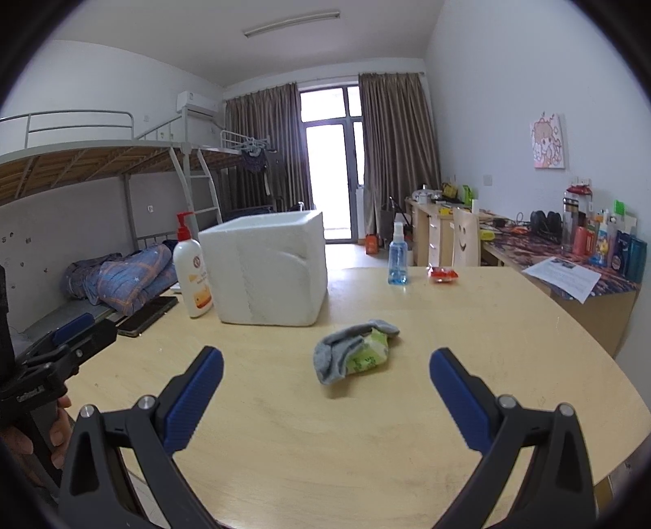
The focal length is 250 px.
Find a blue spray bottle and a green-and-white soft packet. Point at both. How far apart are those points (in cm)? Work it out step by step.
Blue spray bottle: at (397, 256), depth ~ 49.7 cm
Green-and-white soft packet: at (370, 352), depth ~ 27.0 cm
Gap across the image ~ 16.0 cm
Depth gap = 49.7 - 27.0 = 22.7 cm
Straight-line distance = sqrt(gap across the image**2 + depth gap**2) = sqrt(16.0**2 + 22.7**2) = 27.8 cm
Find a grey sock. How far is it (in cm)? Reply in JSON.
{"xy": [339, 352], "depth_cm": 26.0}
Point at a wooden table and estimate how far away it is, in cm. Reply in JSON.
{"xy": [366, 440], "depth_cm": 18.9}
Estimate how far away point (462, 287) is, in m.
0.471
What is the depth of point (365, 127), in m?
3.169
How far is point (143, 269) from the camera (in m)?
1.236
